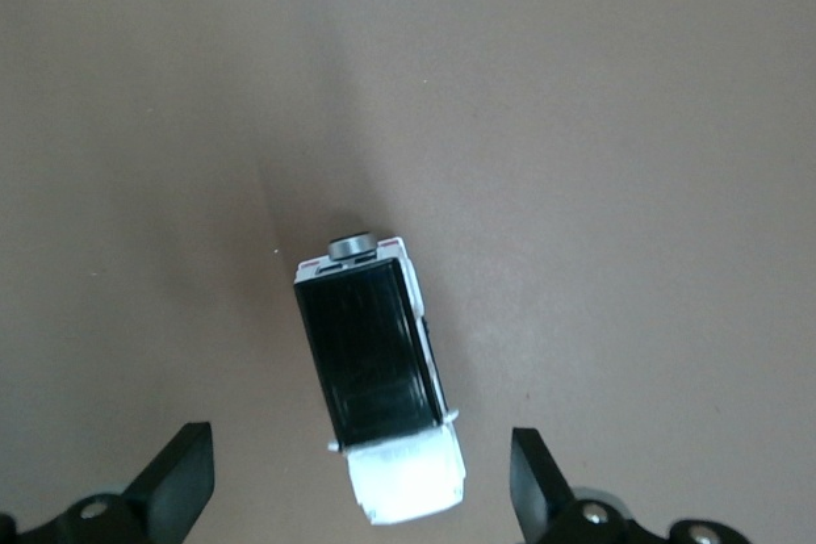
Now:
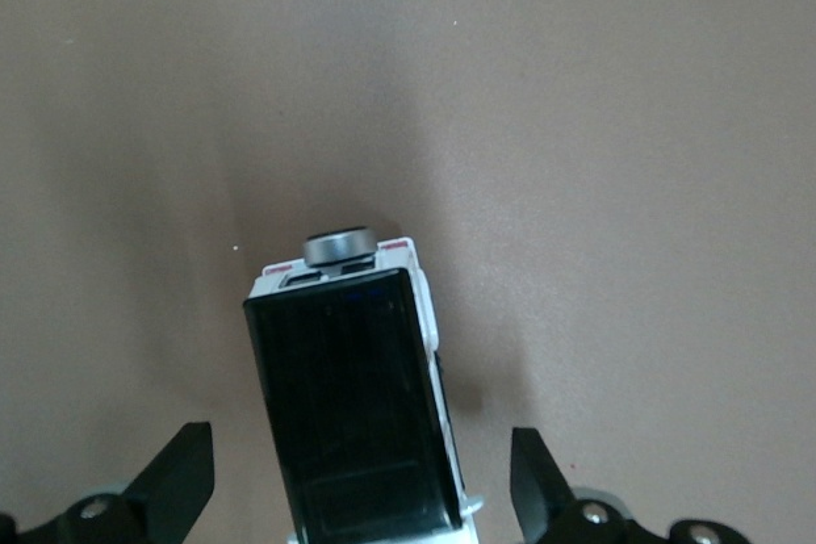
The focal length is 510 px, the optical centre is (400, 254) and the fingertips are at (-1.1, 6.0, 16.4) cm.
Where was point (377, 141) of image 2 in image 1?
[374, 169]
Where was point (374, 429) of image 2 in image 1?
[382, 364]
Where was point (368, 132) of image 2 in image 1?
[367, 162]
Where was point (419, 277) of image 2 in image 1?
[408, 264]
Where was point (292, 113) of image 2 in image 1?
[311, 152]
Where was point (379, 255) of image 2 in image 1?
[379, 250]
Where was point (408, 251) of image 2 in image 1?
[398, 246]
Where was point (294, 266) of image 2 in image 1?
[321, 260]
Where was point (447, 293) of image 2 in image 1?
[430, 275]
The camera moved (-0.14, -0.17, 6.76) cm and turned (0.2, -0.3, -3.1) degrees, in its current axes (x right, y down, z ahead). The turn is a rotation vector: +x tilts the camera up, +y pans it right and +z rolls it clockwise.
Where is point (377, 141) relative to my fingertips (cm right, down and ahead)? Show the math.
Same point in image 1: (374, 169)
Lens distortion: small
Without the rotation = (374, 169) rotated by (-0.2, 0.3, 3.1) degrees = (381, 170)
Parallax in y = 170 − 141 = 29 px
Pixels from centre = 170 − 254 = -84 px
Depth = (focal length × move down − pixels from centre × move ahead) / parallax = (510 × (-0.17) − (-84) × 6.76) / 29 = (-86.7 − (-567.84)) / 29 = 481.14 / 29 = 16.6 cm
Right of the camera = (x − centre x) × depth / focal length = (377 − 400) × 16.6 / 510 = -0.7 cm
Down from the camera = (y − centre y) × depth / focal length = (141 − 254) × 16.6 / 510 = -3.7 cm
From the fingertips = (right, down, depth) − fingertips = (-0.7, -3.7, 16.6) − (-1.1, 6.0, 16.4) = (0.4, -9.7, 0.2) cm
Between the fingers? no
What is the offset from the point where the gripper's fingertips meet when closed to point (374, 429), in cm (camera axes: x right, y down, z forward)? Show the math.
Same point in image 1: (382, 364)
Lens distortion: small
Without the rotation = (382, 364) rotated by (-0.2, 0.3, 3.1) degrees = (379, 365)
Parallax in y = 365 − 429 = -64 px
Pixels from centre = 365 − 254 = 111 px
Depth = (focal length × move down − pixels from centre × move ahead) / parallax = (510 × (-0.17) − 111 × 6.76) / (-64) = (-86.7 − 750.36) / (-64) = -837.06 / (-64) = 13.1 cm
Right of the camera = (x − centre x) × depth / focal length = (374 − 400) × 13.1 / 510 = -0.7 cm
Down from the camera = (y − centre y) × depth / focal length = (429 − 254) × 13.1 / 510 = 4.5 cm
From the fingertips = (right, down, depth) − fingertips = (-0.7, 4.5, 13.1) − (-1.1, 6.0, 16.4) = (0.4, -1.5, -3.3) cm
Between the fingers? no
